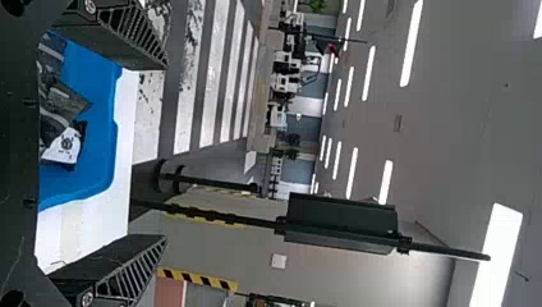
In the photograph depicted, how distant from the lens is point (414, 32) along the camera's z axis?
4.245 m

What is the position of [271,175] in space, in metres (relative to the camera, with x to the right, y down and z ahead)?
(0.016, 1.099, 13.019)

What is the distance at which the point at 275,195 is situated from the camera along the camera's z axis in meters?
13.225

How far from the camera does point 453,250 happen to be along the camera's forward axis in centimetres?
167.1

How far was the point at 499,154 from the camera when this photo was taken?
2079 millimetres

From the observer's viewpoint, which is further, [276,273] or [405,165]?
[405,165]

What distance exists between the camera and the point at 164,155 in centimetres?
252.2

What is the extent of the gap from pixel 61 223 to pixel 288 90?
32.308ft

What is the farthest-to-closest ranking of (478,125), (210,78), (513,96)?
1. (210,78)
2. (478,125)
3. (513,96)

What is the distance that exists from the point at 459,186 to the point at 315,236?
161.5 centimetres

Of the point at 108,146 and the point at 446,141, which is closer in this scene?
the point at 108,146

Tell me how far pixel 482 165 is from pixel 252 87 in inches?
197.20

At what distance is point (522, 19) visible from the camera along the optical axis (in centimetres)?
211.7

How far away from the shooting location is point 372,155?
5.300m

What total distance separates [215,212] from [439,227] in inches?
89.03

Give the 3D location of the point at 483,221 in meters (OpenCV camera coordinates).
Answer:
(1.640, 0.537, 2.114)

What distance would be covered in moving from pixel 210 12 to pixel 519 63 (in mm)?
2885

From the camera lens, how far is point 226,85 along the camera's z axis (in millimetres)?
4231

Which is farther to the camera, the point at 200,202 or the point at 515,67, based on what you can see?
the point at 200,202

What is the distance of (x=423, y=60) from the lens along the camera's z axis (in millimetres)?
3772

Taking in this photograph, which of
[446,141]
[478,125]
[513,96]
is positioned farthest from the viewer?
[446,141]

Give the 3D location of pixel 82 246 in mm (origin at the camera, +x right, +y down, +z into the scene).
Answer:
(-378, 188, 549)

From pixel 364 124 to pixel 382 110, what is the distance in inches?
42.92
